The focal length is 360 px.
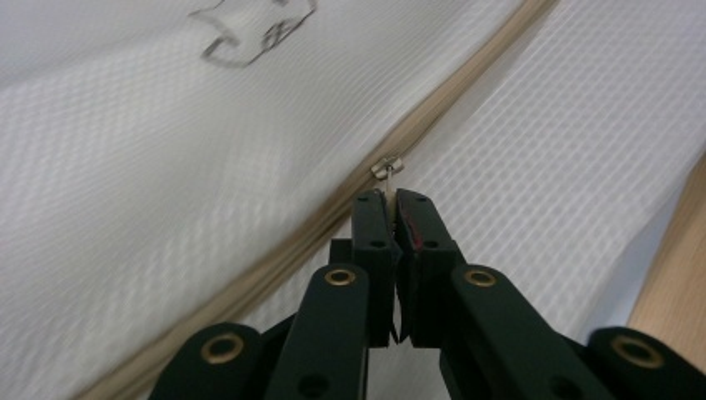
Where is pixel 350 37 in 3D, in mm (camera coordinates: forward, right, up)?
(192, -1, 87)

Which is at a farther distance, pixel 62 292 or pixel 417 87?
pixel 417 87

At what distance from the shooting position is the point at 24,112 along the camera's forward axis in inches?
5.87

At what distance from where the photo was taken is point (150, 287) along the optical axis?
0.101m

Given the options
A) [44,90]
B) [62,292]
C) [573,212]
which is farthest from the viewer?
[44,90]

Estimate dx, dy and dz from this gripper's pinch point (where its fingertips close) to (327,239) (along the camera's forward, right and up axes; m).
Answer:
(0.004, -0.018, -0.005)

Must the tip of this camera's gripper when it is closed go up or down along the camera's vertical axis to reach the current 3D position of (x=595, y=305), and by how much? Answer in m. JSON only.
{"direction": "down", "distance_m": 0.023}

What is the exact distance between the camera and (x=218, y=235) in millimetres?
112

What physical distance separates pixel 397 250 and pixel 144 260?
0.078 m

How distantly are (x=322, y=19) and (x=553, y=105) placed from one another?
127 mm

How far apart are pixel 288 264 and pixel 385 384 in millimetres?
42

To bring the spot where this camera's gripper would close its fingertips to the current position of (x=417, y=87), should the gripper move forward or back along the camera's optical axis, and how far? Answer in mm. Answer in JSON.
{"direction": "forward", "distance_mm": 30}

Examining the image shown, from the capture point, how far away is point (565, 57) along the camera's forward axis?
0.165 meters

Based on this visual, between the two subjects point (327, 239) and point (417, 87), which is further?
point (417, 87)

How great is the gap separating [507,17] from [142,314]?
182mm

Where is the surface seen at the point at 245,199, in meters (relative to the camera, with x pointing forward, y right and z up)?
(0.122, -0.036, 0.000)

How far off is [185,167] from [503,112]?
133mm

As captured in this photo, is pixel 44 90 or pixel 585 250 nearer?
pixel 585 250

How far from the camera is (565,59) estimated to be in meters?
0.165

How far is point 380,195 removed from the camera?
0.335ft

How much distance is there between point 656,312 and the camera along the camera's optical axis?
0.108 metres

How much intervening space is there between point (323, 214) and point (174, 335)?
0.177 ft

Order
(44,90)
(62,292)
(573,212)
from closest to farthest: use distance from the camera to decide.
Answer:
1. (62,292)
2. (573,212)
3. (44,90)

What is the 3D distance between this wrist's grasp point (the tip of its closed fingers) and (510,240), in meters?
0.043

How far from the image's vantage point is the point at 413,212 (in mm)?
91

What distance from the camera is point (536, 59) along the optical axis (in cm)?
16.5

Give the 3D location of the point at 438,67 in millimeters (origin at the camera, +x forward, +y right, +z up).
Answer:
(150, 36, 55)
